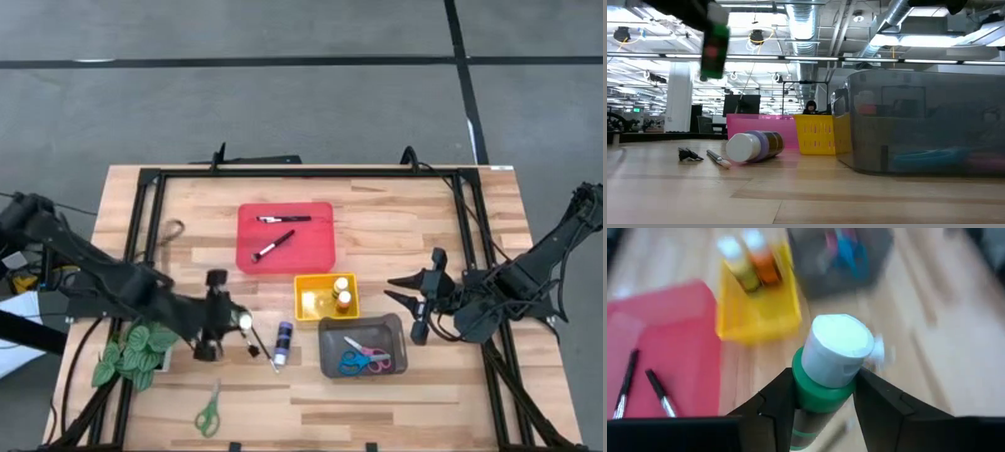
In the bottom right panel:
Prompt: What depth would a depth sensor at the camera report for the white cap located at 841,345?
Response: 7.6 centimeters

Prompt: hey which is further back, the green paint bottle located at 821,391 or the spot at 947,346
Response: The spot at 947,346

Prompt: Tell me the distance from the camera to the spot at 708,312.
Response: 36.1 centimeters

Prompt: Do you think the spot at 808,358 or the spot at 778,247 is closer to the camera?
Response: The spot at 808,358

Prompt: The spot at 920,255 — depth?
Response: 33.7 centimeters

Prompt: Give me the range from the camera to the spot at 728,387.
Response: 29.6 centimeters

Prompt: Depth to the spot at 850,298, please.
Response: 32.4 centimeters

